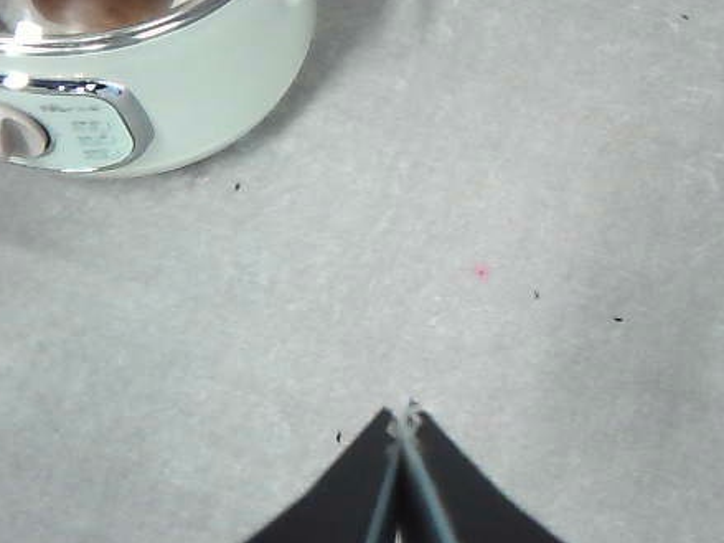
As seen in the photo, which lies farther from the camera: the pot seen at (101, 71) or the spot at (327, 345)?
the spot at (327, 345)
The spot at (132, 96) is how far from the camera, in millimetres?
371 mm
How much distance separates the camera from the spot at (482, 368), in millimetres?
439 mm
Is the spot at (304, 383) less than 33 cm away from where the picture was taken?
no
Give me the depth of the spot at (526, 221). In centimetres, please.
47.6 cm
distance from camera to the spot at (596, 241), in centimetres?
47.4 cm
